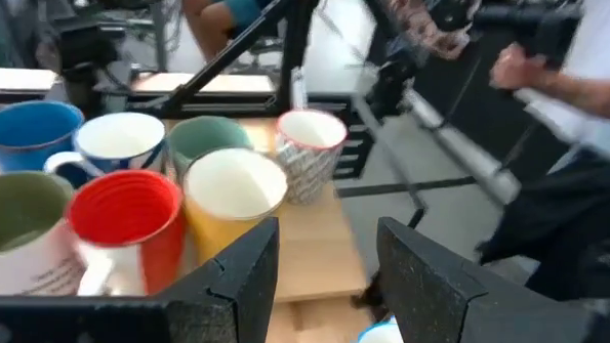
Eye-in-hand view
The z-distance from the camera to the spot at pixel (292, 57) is 24 inches.
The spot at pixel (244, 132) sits 15 inches from the camera.
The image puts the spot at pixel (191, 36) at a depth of 85 inches.
